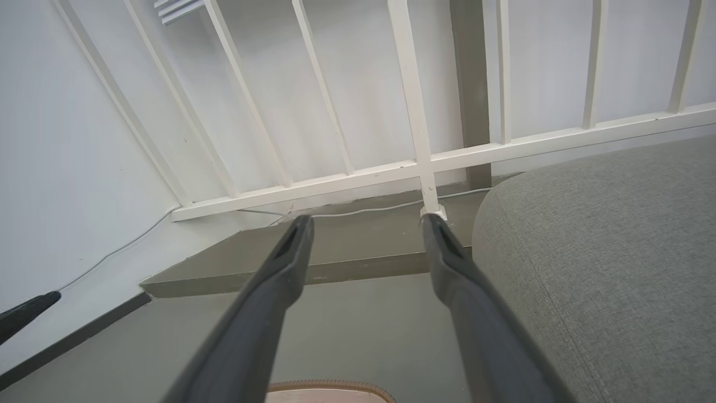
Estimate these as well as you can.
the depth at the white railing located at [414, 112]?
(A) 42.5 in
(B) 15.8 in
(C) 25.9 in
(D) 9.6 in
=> (C) 25.9 in
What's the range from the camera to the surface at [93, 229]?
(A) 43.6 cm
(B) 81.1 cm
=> (B) 81.1 cm
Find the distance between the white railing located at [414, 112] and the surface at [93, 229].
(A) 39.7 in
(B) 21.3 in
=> (A) 39.7 in
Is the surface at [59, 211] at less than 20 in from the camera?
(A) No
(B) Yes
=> (A) No
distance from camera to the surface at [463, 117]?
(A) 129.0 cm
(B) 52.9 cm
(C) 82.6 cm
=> (C) 82.6 cm
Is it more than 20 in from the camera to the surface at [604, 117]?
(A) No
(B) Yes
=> (B) Yes
